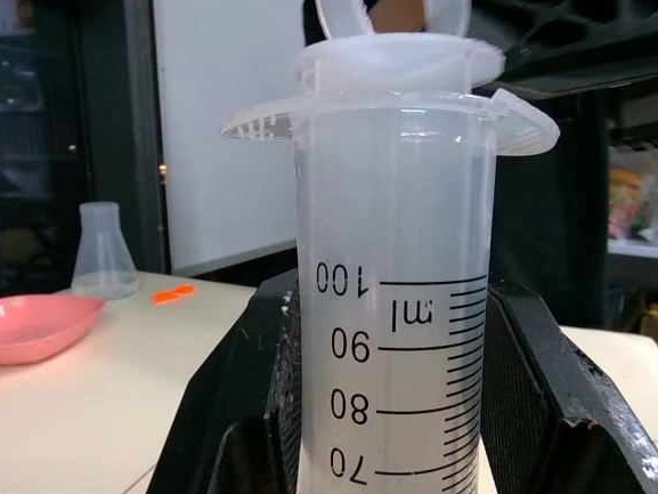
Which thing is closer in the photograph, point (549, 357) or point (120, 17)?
point (549, 357)

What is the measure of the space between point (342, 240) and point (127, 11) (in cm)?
106.9

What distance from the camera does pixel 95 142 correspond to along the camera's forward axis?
104.6cm

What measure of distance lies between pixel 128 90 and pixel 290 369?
3.436 feet

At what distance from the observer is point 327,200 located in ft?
0.24

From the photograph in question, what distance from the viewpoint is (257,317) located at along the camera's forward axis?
7.6 centimetres

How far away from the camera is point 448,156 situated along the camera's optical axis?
70 mm

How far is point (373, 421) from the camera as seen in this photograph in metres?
0.07

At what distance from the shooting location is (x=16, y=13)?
94.5 centimetres

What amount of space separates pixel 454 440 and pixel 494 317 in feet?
0.07

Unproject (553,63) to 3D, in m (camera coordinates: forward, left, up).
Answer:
(0.075, -0.038, 0.031)

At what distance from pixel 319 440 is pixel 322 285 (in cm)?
2.8

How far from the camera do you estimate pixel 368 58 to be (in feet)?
0.23

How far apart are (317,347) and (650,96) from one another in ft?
0.35

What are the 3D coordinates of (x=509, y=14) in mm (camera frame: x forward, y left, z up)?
(78, -32, 41)

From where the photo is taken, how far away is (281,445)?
0.06 meters

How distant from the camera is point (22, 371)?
0.46m

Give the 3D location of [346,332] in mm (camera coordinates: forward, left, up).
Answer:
(73, -3, -14)

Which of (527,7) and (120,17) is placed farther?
(120,17)

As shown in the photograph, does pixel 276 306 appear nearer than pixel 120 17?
Yes

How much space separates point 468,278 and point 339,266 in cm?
2.1
